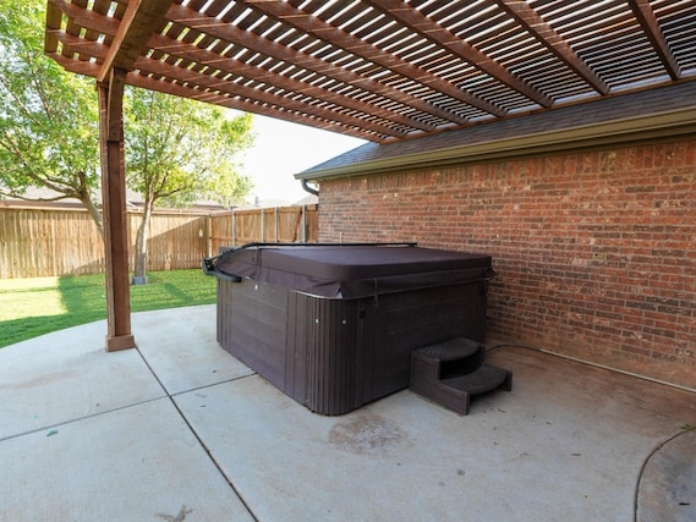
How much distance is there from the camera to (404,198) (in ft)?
19.0

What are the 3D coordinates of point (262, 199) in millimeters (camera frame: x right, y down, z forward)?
(-9985, -7171, 42815)

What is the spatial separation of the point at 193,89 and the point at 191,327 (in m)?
3.18

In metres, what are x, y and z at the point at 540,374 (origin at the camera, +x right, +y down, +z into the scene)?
(1.98, 1.17, 3.64)

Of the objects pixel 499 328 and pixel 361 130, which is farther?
pixel 361 130

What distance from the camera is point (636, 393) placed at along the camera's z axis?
3.24 metres

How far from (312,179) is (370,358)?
5.17 m

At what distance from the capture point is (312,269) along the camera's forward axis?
2.83 meters

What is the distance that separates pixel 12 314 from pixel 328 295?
642cm

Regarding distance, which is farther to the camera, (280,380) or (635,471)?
(280,380)

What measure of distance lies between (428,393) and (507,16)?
319 centimetres

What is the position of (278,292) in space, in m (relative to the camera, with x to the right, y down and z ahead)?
(-0.62, 0.28, 3.24)

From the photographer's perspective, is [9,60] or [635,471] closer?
[635,471]

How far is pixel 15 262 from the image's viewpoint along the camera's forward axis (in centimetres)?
991

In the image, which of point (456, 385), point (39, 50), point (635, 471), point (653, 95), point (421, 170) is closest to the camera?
point (635, 471)

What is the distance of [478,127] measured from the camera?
5455 millimetres

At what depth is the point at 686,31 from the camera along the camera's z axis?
2.99 meters

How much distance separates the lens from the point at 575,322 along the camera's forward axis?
401 centimetres

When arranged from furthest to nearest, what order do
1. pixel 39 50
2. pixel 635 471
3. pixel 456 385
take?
pixel 39 50
pixel 456 385
pixel 635 471

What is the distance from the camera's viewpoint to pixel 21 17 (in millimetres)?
6922

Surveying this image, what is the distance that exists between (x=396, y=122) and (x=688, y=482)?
5.14 m

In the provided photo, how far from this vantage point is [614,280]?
3688 millimetres

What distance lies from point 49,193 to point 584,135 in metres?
20.7
